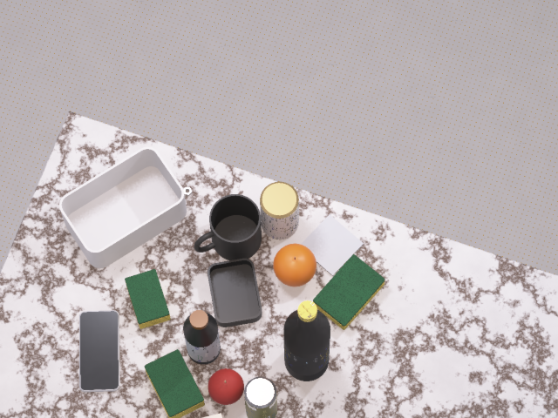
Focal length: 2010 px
### Distance of the bottle near 307,342 from the lens?
A) 1.56 m B) 0.37 m C) 0.75 m D) 3.22 m
D

### Measure the surface at 407,411 to the can near 279,210, straight line.
A) 0.27 m B) 0.40 m
B

### Estimate depth: the can near 279,210.
A) 2.00 m B) 1.18 m C) 3.39 m
C

### Can you tell how far the phone near 99,351 is from the camera?
A) 1.91 m B) 1.07 m C) 3.42 m
C

### How much distance separates the camera from the surface at 180,410?
A) 6.67 m B) 3.36 m
B

